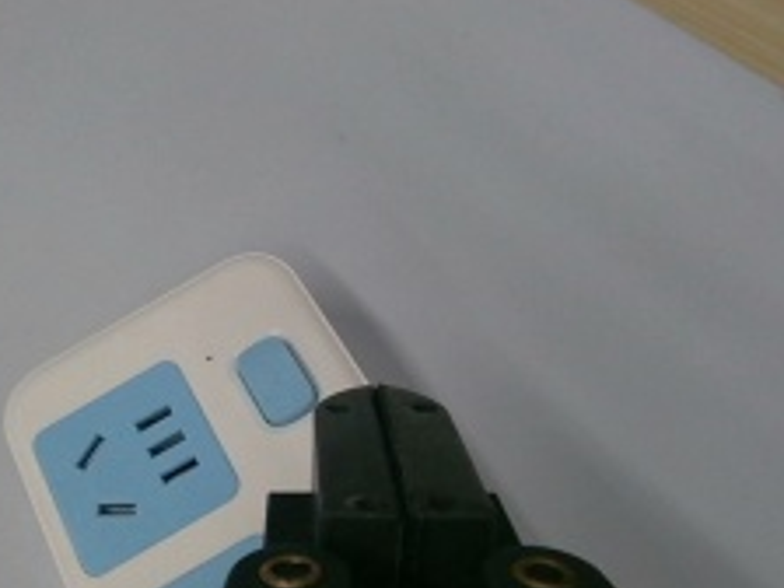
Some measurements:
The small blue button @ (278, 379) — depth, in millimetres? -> I'd say 151 millimetres.
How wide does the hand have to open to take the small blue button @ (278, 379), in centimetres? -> Roughly 1.2 centimetres.
